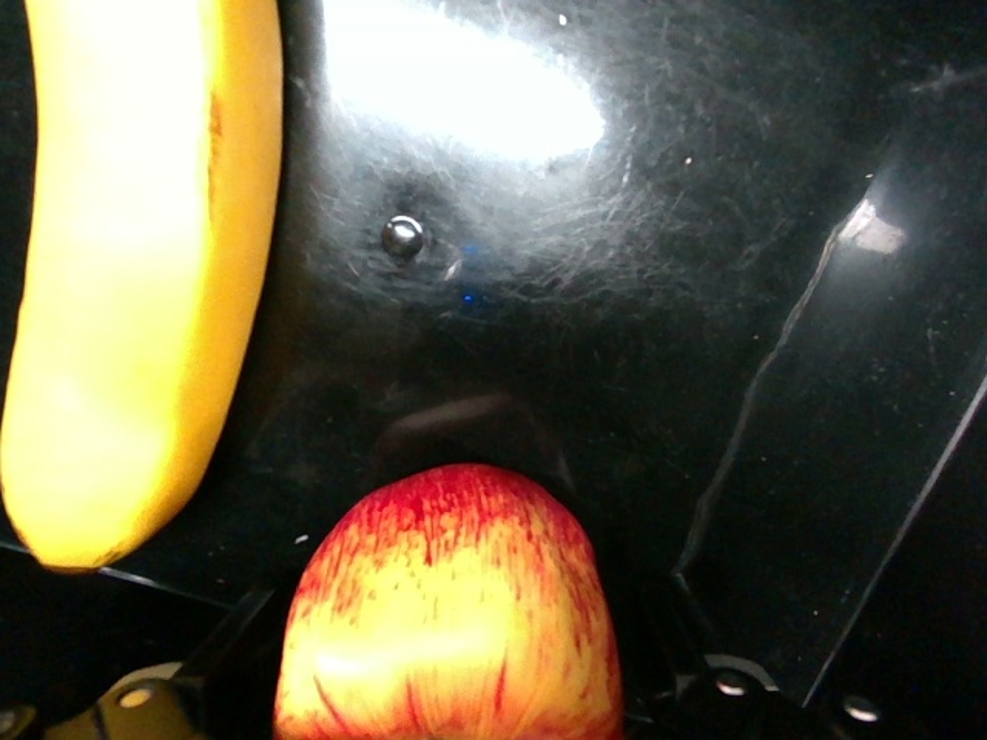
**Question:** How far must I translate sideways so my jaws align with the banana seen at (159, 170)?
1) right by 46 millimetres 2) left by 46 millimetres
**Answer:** 2)

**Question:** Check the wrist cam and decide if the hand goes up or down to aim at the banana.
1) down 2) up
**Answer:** 2)

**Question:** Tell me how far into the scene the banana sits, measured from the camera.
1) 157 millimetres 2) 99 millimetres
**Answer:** 2)

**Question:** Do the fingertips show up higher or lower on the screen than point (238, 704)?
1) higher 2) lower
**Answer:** 1)

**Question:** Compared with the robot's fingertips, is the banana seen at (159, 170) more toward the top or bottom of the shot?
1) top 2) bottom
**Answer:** 1)

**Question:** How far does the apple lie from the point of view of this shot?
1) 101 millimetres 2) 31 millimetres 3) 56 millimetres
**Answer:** 1)

